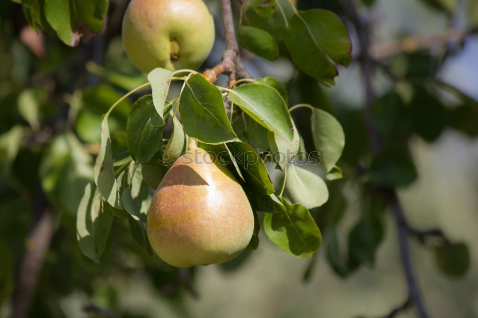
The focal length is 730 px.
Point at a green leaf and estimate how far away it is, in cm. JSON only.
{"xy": [106, 168], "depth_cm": 52.3}
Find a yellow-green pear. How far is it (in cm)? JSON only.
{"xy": [199, 213], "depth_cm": 50.1}
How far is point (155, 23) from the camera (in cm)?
57.8
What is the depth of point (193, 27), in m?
0.587
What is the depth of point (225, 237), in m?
0.499
